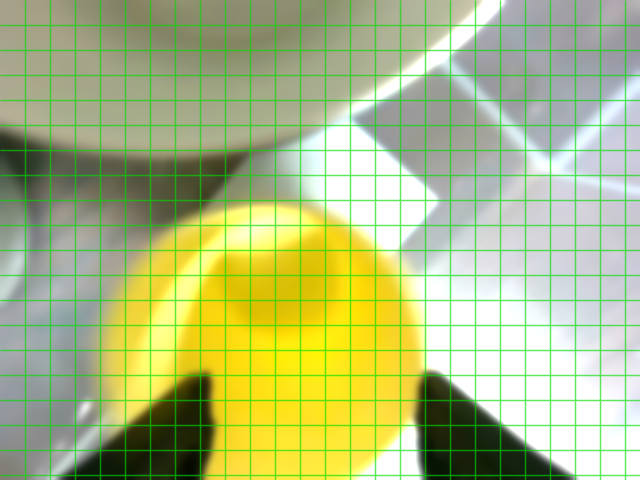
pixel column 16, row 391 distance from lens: 0.189 m
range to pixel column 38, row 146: 0.169 m
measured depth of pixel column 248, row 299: 0.168 m
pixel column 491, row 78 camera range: 0.178 m
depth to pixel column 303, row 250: 0.168 m
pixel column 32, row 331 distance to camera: 0.184 m
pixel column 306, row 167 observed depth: 0.177 m
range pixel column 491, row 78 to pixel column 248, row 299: 0.133 m
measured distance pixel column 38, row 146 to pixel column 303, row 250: 0.115 m
